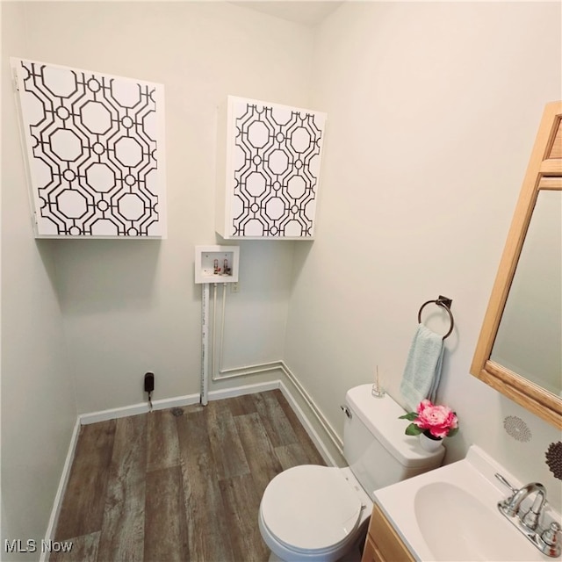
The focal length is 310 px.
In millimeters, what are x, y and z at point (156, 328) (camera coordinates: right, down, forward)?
(-841, 324, 2098)

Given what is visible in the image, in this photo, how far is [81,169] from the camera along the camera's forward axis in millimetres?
1420

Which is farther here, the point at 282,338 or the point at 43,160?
the point at 282,338

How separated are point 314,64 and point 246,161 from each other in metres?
0.84

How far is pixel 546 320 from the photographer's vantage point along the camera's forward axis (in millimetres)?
834

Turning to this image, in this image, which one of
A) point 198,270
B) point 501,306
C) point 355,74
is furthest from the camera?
point 198,270

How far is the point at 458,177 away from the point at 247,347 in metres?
1.82

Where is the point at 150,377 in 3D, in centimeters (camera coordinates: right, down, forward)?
(-91, 67, 216)

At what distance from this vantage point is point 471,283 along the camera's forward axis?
3.43ft

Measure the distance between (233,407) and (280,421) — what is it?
0.38m

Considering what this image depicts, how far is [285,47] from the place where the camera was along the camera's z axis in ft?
6.15

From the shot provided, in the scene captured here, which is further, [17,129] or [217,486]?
[217,486]

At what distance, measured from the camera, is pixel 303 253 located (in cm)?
216

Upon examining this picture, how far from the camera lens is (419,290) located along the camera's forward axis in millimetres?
1259

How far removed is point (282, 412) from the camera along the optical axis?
92.8 inches

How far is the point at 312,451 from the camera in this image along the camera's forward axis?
6.64ft

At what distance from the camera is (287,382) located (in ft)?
8.19

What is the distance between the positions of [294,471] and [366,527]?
0.36 m

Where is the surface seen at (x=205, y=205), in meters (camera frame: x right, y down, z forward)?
(-0.47, -0.47, 1.94)

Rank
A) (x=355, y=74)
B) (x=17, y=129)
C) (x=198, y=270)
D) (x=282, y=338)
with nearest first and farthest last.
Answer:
1. (x=17, y=129)
2. (x=355, y=74)
3. (x=198, y=270)
4. (x=282, y=338)

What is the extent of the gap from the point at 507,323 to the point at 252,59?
6.20ft

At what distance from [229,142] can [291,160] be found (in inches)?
14.1
